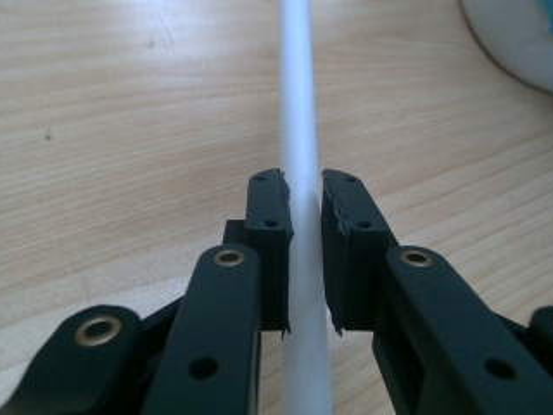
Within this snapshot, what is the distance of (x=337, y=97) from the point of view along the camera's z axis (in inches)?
8.17

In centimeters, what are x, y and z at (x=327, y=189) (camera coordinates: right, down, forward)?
(1.4, -0.5, 10.2)

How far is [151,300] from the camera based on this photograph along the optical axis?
0.138 metres

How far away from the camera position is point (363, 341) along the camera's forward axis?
13.9 centimetres

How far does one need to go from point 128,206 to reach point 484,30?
0.822ft

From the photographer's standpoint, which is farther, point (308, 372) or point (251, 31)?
point (251, 31)

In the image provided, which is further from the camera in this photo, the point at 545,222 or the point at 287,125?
the point at 545,222

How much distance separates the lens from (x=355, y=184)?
103 millimetres

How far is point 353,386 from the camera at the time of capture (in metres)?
0.132

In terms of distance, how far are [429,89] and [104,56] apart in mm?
185

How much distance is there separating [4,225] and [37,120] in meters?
0.055

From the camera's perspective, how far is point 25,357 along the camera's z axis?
123mm

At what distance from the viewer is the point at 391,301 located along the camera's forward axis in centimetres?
7.2

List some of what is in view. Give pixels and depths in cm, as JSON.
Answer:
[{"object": "stick", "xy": [298, 130], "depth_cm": 11.4}]

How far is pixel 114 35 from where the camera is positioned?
20.8cm

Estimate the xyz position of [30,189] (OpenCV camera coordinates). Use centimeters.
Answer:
(-10.1, -0.7, 15.4)

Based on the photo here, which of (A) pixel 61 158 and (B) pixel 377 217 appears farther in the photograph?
(A) pixel 61 158

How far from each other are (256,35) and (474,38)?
6.06 inches
